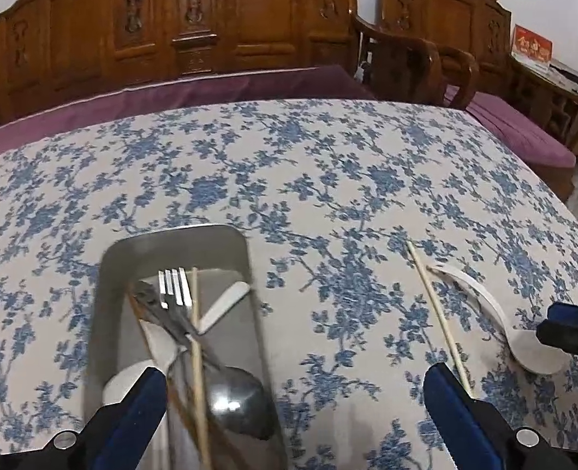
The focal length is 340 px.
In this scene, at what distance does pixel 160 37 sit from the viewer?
98.7 centimetres

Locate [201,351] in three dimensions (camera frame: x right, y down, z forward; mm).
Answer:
(-66, 85, 234)

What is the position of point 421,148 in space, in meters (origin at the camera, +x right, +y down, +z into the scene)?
(0.215, -0.147, 0.513)

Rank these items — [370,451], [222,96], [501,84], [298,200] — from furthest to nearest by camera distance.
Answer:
[501,84] > [222,96] > [298,200] > [370,451]

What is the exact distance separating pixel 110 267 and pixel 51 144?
43.1 centimetres

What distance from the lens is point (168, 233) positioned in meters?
0.268

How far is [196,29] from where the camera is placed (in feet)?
3.299

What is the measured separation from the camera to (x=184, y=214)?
1.187 ft

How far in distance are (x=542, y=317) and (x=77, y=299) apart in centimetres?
48.1

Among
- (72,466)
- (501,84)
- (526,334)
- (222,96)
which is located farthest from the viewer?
(501,84)

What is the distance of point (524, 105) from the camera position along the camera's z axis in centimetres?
116.7

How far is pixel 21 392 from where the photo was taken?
0.648 ft

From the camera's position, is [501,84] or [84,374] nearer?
[84,374]

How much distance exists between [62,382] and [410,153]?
0.532 m

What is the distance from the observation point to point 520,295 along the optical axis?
302 millimetres

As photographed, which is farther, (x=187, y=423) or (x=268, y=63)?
(x=268, y=63)

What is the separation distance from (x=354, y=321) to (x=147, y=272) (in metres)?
0.189

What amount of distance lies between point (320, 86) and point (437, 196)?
0.718 metres

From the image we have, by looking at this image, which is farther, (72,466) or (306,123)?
(306,123)

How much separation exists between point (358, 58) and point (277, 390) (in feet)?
3.919

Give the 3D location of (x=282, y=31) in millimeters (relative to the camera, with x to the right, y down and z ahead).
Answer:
(-27, -748, 1070)

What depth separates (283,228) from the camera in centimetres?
35.1

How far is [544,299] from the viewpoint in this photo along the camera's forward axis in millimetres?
298
